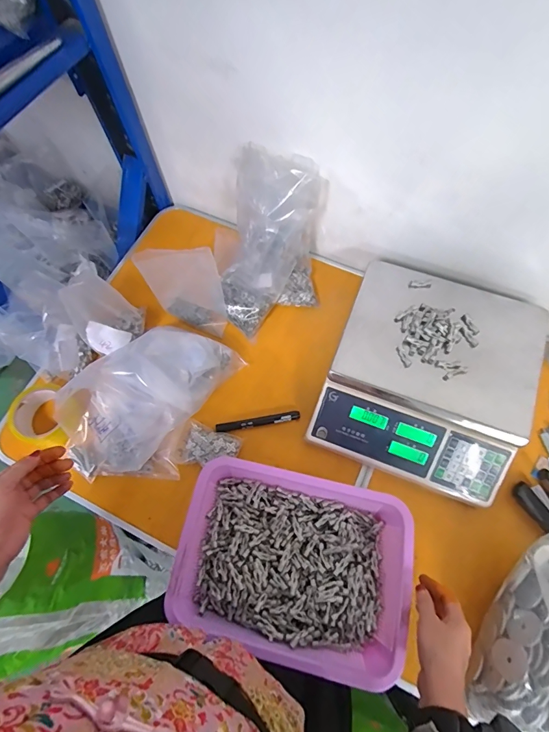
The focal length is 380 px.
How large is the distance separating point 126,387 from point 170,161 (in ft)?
1.568

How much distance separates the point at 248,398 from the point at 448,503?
0.369 metres

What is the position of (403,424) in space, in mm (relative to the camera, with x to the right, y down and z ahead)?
(195, 88, 573)

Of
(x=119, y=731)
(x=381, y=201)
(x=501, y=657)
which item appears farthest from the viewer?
(x=381, y=201)

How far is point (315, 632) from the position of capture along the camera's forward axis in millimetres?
486

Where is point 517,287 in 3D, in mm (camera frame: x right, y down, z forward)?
(394, -127, 615)

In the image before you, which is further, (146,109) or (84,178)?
(84,178)

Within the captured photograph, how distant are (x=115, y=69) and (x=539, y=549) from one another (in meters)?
0.936

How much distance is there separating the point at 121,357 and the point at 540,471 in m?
0.685

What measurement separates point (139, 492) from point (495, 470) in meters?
0.547

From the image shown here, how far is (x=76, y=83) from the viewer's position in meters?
0.594

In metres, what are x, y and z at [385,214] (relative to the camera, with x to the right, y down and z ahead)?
(0.176, -0.240, 0.600)

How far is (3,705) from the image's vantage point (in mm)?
201

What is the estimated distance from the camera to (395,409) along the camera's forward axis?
22.41 inches

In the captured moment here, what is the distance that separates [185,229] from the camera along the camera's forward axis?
30.22 inches

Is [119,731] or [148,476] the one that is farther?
[148,476]

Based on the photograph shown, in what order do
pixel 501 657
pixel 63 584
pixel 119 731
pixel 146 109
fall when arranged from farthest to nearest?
pixel 63 584 → pixel 146 109 → pixel 501 657 → pixel 119 731

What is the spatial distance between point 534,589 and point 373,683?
0.232 m

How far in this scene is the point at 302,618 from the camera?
19.06 inches

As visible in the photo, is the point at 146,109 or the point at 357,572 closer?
the point at 357,572

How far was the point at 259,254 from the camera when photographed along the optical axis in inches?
26.29

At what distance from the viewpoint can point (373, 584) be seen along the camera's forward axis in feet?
1.721

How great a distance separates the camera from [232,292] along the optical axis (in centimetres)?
70.9
